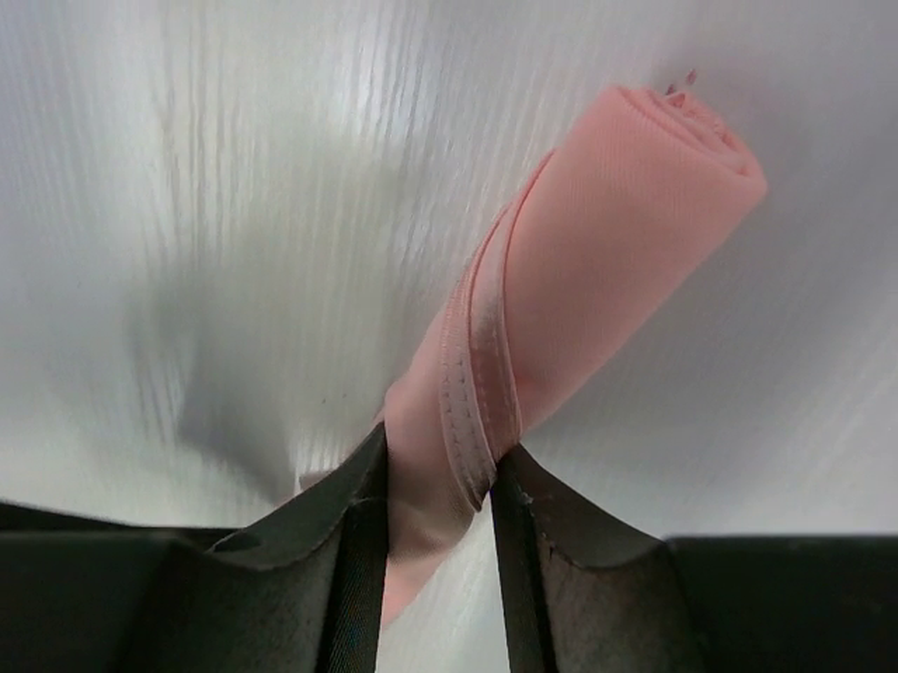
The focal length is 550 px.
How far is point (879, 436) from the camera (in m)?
0.122
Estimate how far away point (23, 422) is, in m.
0.221
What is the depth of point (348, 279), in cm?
14.2
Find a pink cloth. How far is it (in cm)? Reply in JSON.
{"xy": [650, 181], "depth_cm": 9.7}
